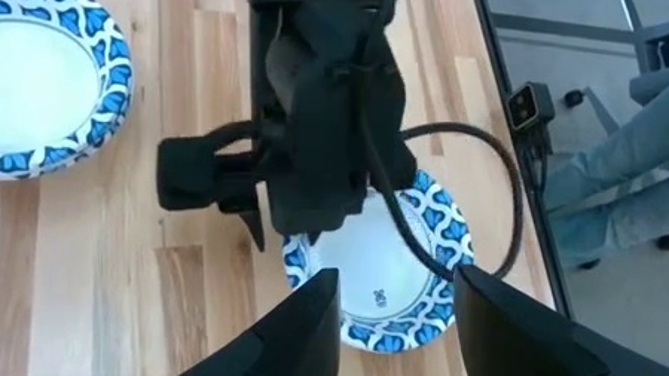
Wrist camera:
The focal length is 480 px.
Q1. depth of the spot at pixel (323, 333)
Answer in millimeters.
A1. 77 mm

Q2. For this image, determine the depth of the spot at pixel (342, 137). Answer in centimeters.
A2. 24.4 cm

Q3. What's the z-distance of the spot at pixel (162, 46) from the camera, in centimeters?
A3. 49.9 cm

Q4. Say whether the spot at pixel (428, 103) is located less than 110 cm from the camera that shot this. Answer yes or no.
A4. yes

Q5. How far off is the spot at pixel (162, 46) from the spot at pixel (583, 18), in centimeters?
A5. 212.3 cm

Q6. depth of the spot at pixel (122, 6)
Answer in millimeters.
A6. 504 mm

